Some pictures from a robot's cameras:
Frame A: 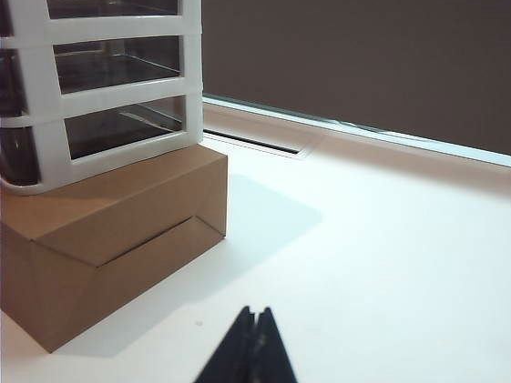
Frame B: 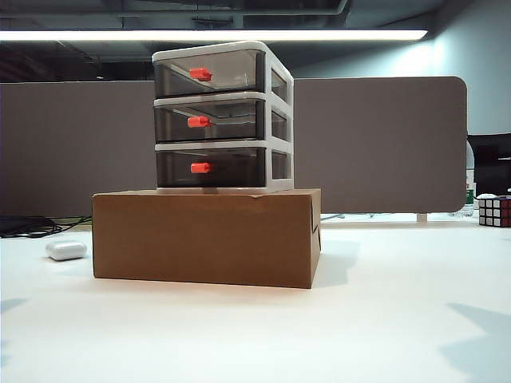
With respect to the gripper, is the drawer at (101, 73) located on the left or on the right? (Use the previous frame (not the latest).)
Easy: left.
